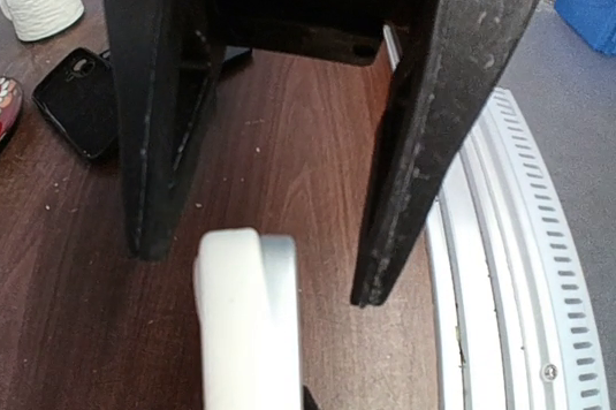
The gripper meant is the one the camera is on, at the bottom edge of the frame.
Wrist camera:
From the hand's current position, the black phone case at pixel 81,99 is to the left.
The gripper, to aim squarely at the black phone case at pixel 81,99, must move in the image up.
